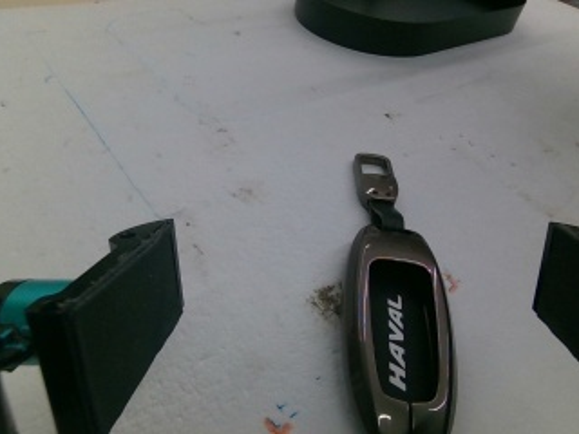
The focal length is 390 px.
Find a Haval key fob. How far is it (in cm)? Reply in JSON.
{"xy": [398, 344], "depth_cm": 14.5}
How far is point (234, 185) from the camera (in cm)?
20.6
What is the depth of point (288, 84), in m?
0.288
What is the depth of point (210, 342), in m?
0.146
